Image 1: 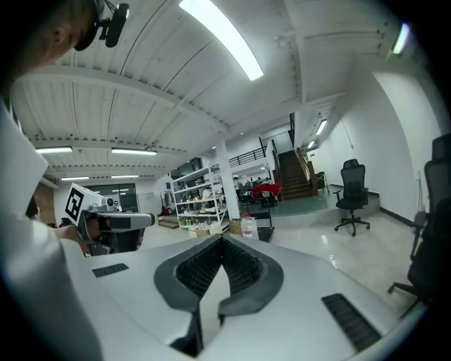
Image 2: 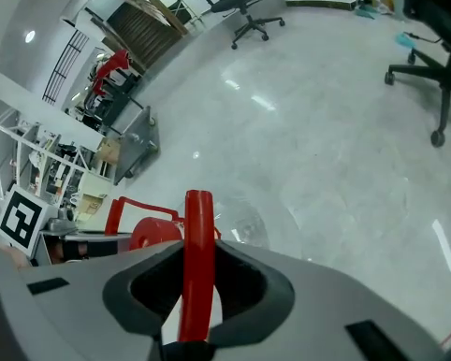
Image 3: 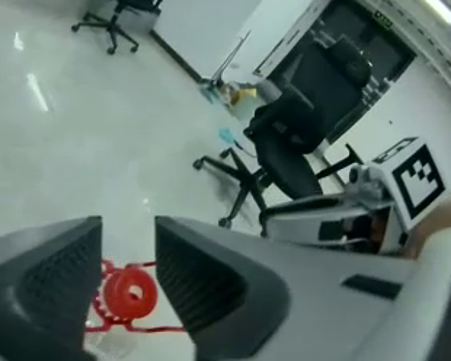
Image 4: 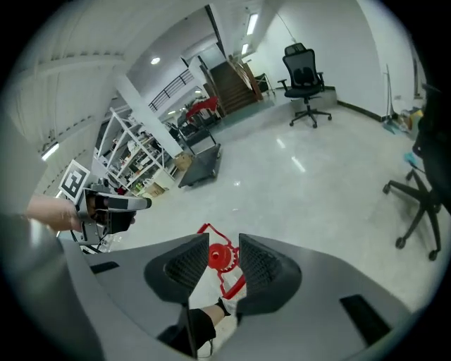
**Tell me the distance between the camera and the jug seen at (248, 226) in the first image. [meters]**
about 1.67 m

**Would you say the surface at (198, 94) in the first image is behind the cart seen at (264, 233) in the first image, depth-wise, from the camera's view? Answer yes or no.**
no

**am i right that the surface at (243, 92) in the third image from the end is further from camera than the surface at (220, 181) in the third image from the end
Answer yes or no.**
yes

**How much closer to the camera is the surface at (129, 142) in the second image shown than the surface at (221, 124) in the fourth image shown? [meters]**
1.37 m

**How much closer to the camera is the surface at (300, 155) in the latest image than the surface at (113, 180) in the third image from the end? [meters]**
0.70 m

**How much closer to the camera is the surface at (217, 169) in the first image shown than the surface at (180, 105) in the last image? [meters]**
3.88 m

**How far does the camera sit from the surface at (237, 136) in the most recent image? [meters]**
about 2.05 m

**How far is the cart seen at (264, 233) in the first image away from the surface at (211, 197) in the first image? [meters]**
about 1.53 m

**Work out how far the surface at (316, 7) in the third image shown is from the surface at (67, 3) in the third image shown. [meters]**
about 4.11 m

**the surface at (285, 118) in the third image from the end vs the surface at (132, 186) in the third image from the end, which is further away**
the surface at (132, 186) in the third image from the end

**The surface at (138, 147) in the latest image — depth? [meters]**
about 1.72 m

